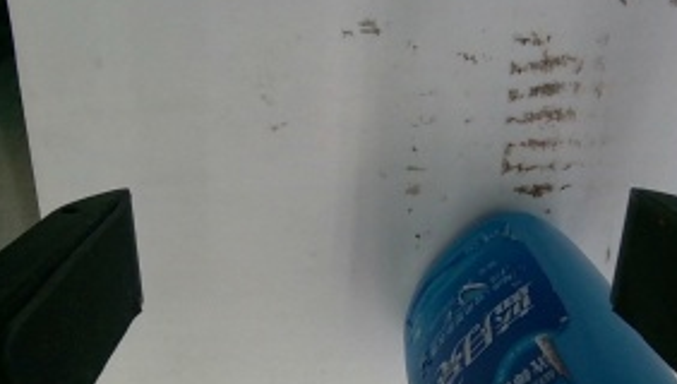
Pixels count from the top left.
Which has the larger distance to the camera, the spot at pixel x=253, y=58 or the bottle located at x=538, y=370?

spot at pixel x=253, y=58

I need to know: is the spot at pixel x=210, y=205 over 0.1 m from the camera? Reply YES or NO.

YES

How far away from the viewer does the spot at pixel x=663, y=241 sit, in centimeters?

8.7

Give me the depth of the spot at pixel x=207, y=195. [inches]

9.8

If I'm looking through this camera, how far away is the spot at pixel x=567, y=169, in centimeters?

23.3

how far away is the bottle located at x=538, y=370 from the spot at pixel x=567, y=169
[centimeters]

10.6

